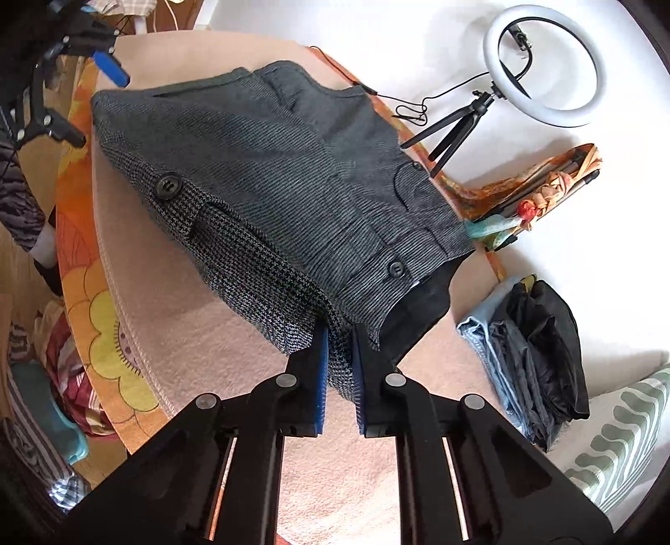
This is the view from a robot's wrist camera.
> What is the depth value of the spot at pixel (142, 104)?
6.6in
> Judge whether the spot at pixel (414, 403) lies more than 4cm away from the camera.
yes
